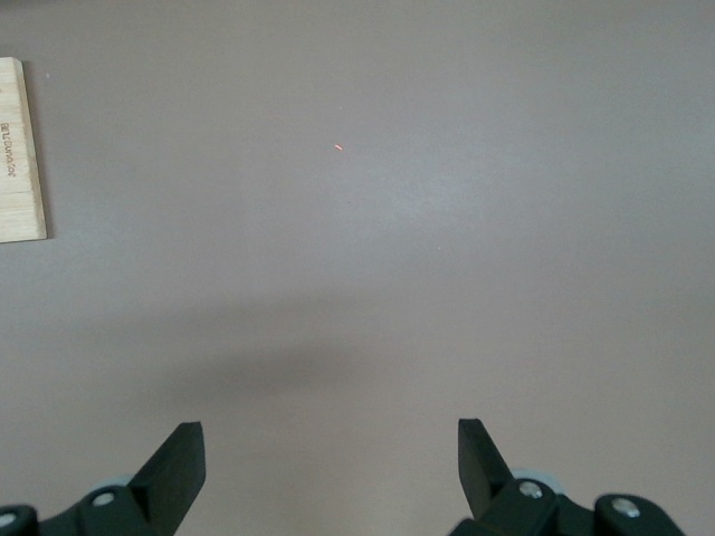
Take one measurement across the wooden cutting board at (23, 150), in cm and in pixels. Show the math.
Actual size ≈ 22.5 cm
Edges: (23, 72), (23, 240)
Size in pixels = 240 − 72 = 168 px
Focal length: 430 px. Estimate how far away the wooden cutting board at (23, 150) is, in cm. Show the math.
Depth = focal length × actual size / size in pixels = 430 × 22.5 / 168 = 57.6 cm
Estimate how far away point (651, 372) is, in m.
0.617
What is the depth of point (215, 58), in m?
0.575
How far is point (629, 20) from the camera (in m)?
0.576
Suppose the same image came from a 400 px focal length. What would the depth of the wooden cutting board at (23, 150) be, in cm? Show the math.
Depth = focal length × actual size / size in pixels = 400 × 22.5 / 168 = 53.6 cm
